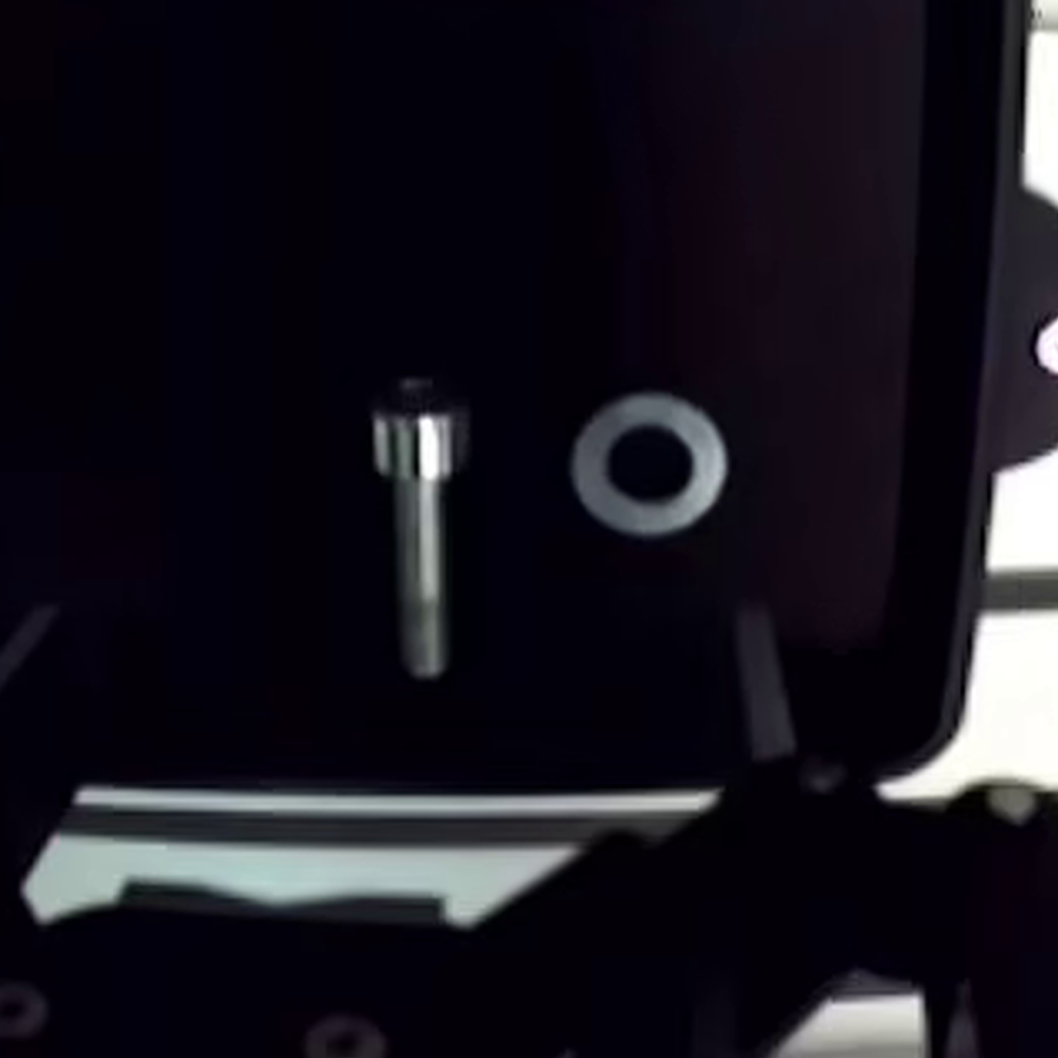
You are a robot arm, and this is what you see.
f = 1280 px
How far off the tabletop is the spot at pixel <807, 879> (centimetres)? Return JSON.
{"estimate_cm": 10}

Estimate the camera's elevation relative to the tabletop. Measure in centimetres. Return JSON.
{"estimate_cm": 18}

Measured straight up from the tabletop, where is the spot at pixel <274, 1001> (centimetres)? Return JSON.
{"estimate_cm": 12}

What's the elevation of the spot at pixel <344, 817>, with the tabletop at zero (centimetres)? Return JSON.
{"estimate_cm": 0}

